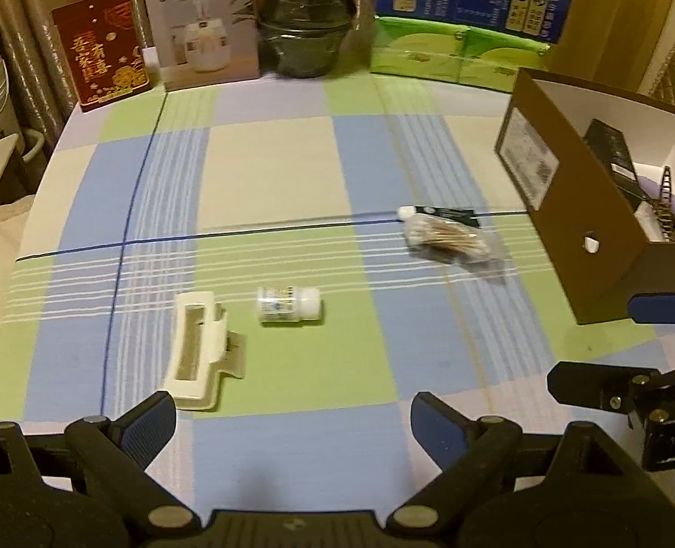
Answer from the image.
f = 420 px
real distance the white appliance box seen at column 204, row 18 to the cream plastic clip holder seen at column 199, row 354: 41.8 cm
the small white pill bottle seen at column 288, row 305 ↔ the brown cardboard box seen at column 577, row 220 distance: 26.4 cm
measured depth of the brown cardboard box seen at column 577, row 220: 33.2 cm
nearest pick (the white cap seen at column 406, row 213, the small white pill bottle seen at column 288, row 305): the small white pill bottle
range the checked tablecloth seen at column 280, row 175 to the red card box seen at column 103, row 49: 30.4 cm
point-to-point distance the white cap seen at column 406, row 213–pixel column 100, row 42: 43.3 cm
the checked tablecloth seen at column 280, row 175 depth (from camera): 42.2 cm
